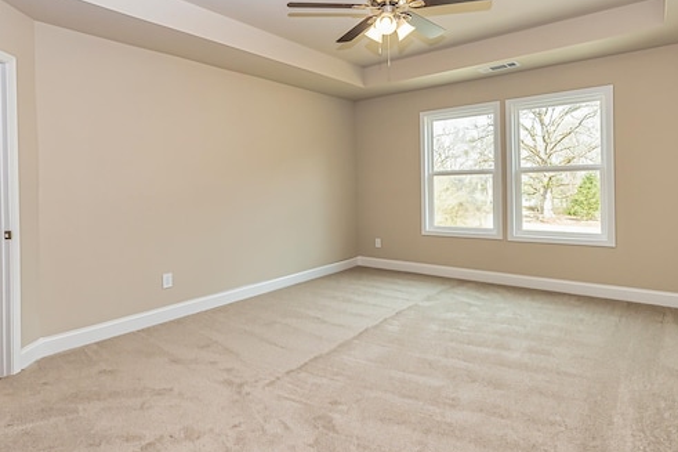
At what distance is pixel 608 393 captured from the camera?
7.49 feet

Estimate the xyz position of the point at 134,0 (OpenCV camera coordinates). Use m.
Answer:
(-1.46, -1.63, 3.07)

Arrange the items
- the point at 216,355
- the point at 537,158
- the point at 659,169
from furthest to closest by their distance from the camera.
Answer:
the point at 537,158
the point at 659,169
the point at 216,355

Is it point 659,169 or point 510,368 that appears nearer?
point 510,368

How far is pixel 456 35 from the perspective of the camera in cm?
401

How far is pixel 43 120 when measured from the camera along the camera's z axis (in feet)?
10.7

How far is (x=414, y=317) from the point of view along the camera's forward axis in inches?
149

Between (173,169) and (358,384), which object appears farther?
(173,169)

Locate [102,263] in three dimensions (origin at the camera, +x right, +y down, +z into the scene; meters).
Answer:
(-1.92, 0.30, 3.62)

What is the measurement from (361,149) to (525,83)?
2.43m

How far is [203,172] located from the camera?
4.27 metres

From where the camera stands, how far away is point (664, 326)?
3.22 metres

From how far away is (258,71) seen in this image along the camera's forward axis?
4.45 metres

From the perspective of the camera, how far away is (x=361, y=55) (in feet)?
15.4

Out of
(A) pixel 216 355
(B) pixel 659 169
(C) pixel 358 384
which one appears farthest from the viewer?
(B) pixel 659 169

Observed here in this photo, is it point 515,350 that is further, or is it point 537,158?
point 537,158

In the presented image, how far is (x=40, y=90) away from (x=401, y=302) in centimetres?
351

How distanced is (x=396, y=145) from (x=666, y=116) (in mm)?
3049

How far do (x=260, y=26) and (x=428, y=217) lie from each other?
120 inches

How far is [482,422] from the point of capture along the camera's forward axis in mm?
2086

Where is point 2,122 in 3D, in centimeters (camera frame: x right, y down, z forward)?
(-217, -68, 288)

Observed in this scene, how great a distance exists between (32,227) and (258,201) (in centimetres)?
209

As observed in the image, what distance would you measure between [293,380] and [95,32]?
3.04 m
